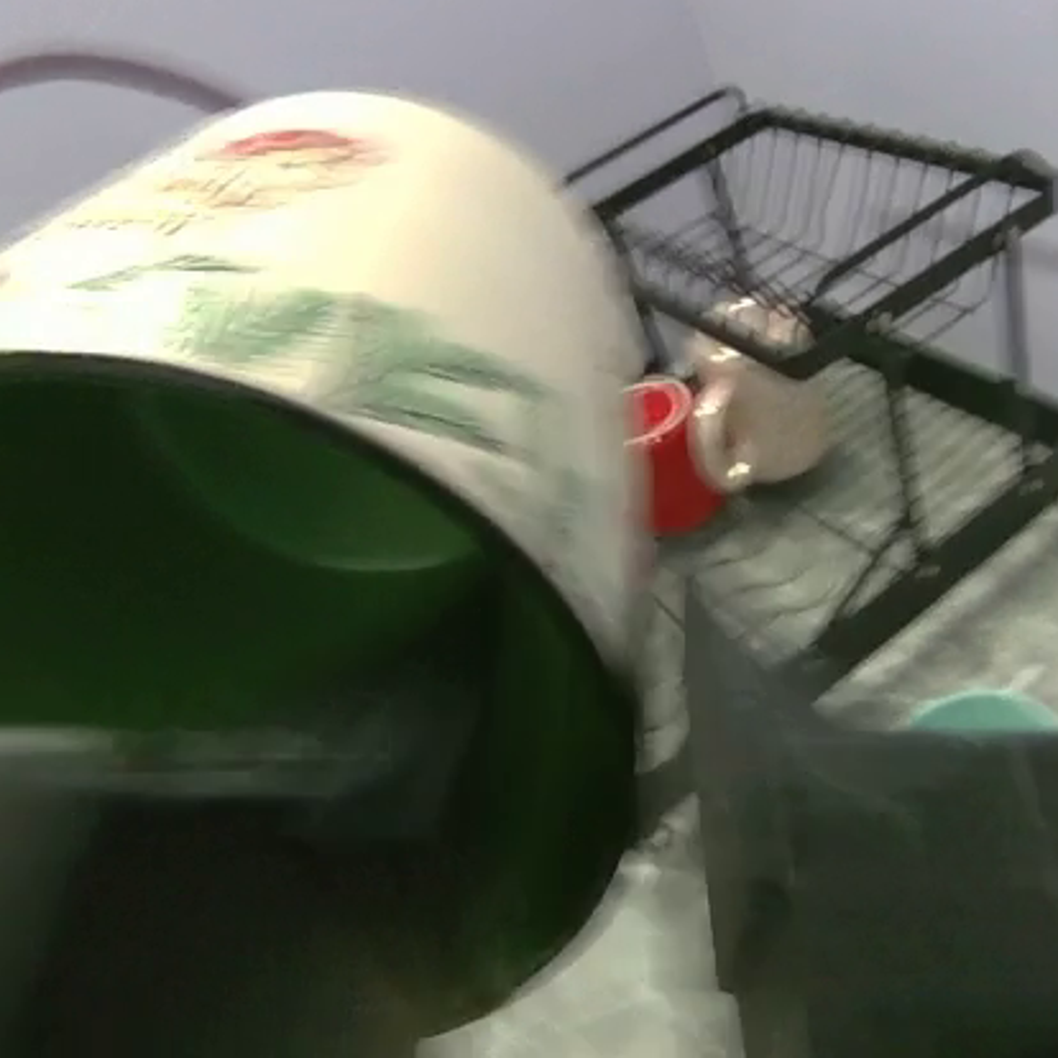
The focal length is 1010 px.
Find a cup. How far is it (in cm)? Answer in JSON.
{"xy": [681, 445], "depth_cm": 71.2}
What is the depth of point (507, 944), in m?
0.115
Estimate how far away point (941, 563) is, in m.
0.615
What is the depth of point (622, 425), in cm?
12.8
